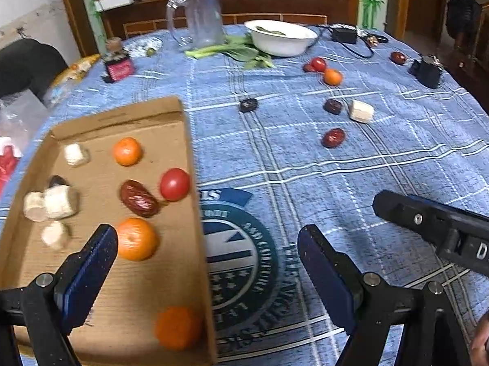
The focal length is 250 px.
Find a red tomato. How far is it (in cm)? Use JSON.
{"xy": [175, 184], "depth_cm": 22.9}
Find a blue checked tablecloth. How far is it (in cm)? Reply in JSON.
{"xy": [393, 177], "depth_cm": 22.8}
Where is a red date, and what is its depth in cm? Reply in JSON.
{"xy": [139, 198], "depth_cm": 22.1}
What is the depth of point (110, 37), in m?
1.20
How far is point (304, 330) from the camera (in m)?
0.14
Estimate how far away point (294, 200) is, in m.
0.23
